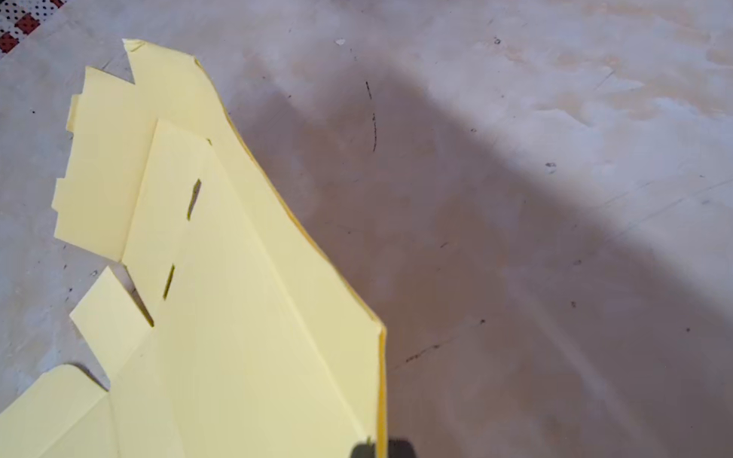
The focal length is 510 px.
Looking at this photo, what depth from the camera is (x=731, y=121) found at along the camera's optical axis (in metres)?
0.19

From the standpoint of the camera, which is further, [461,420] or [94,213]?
[94,213]

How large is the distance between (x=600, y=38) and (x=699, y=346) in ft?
0.44

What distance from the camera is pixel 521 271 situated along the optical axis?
0.675 ft

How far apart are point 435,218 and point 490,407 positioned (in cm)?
7.8

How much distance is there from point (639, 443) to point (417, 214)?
0.12 metres

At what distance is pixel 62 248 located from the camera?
33.8 centimetres

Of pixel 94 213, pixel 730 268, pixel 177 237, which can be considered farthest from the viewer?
pixel 94 213

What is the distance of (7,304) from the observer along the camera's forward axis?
33.8 cm

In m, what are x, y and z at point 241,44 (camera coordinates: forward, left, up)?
(0.351, 0.088, 0.123)

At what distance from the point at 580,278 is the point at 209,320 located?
0.15 m

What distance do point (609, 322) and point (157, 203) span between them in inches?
8.37

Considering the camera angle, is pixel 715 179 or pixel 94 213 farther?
pixel 94 213

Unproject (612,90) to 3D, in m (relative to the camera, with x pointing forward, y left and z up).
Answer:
(0.220, -0.109, 0.058)

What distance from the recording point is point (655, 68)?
21.5cm

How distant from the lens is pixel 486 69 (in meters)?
0.25

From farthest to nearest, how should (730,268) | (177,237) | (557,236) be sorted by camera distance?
1. (177,237)
2. (557,236)
3. (730,268)

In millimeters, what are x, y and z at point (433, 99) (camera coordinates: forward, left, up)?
(260, -35, 64)

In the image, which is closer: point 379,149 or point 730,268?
point 730,268

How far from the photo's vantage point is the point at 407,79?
273 millimetres

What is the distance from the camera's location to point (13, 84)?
0.47 m

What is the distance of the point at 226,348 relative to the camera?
19.9 centimetres

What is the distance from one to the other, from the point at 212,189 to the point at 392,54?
0.428 feet
